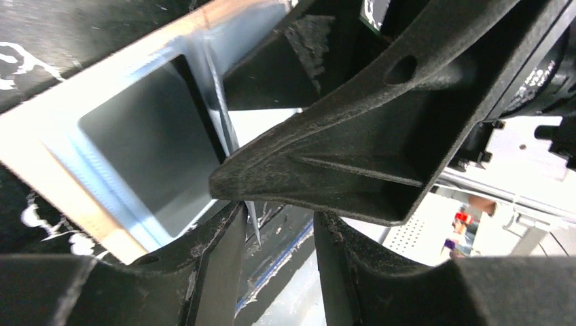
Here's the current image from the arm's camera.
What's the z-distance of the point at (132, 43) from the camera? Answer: approximately 12.3 cm
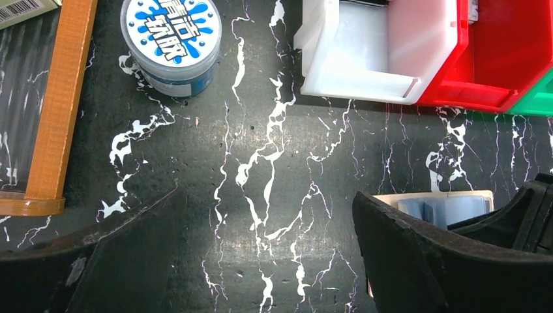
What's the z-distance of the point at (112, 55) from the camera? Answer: approximately 23.8 cm
